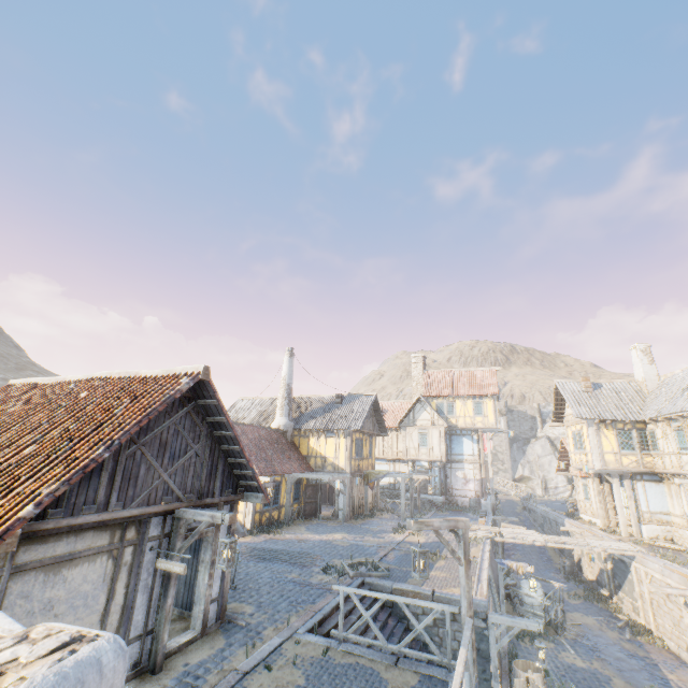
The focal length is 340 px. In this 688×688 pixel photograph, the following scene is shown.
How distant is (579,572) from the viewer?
23.9 metres

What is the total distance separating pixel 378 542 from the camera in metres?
17.7

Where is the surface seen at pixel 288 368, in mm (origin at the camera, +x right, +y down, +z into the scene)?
(-4333, 1893, 26922)

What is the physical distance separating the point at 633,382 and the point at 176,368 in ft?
95.2

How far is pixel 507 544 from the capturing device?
29641 millimetres

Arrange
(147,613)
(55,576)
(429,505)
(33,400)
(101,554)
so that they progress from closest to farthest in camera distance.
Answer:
(55,576), (101,554), (147,613), (33,400), (429,505)

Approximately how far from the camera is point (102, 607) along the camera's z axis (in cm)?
626

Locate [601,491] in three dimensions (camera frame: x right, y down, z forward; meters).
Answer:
(18.97, 10.89, 25.34)

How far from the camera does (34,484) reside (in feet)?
17.2

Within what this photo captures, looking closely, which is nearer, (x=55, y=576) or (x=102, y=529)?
(x=55, y=576)

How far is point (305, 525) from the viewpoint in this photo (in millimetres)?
21062

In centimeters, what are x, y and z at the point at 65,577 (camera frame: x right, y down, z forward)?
(-467, 392, 576)

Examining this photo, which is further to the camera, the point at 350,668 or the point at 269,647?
the point at 269,647

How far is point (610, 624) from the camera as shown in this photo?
17188 millimetres

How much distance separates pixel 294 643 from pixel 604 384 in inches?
1015

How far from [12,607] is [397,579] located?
1117cm

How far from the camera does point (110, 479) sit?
6305 mm

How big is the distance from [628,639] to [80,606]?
22.1 m

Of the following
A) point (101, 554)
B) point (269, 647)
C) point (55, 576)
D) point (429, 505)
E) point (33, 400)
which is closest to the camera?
point (55, 576)

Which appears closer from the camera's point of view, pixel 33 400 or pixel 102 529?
pixel 102 529

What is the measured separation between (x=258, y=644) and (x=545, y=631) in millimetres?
15015

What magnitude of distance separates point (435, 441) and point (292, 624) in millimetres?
25060

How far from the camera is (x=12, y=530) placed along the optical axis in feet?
14.7
